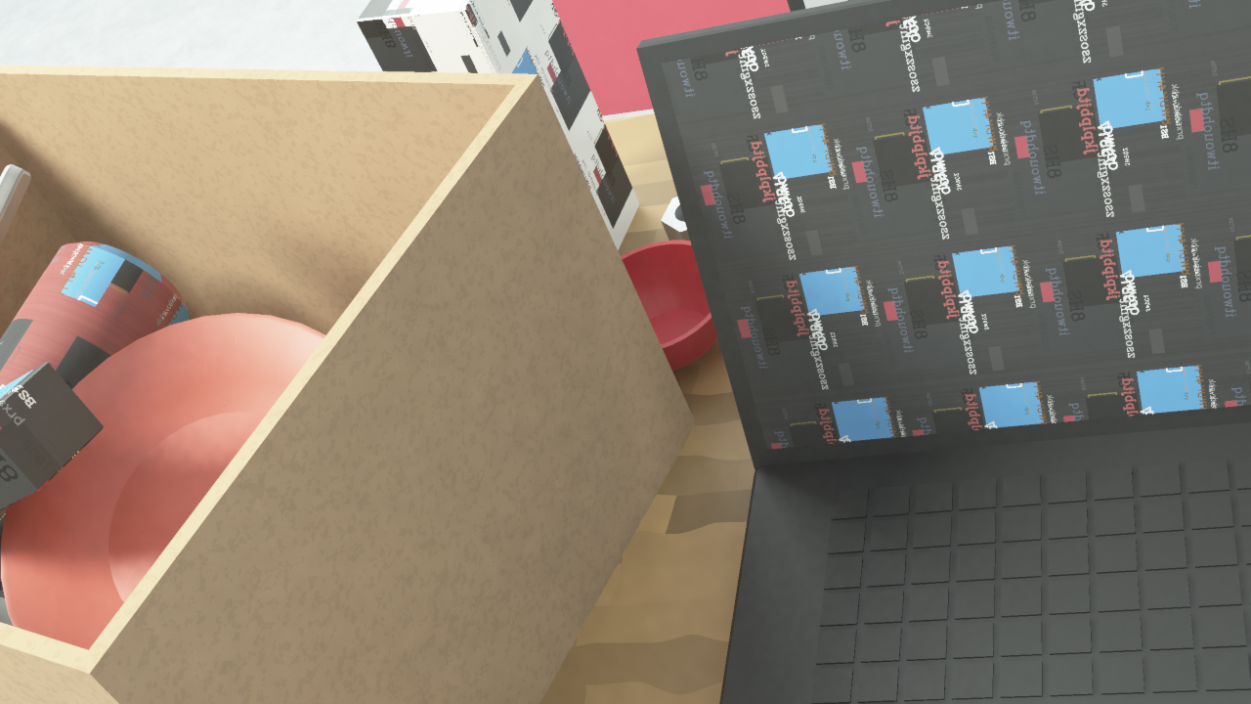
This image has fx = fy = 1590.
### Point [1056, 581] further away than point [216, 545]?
Yes

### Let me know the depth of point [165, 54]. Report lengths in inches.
131.2 in

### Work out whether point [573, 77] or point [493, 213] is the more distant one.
Point [573, 77]

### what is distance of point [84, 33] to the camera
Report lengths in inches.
139.5 in

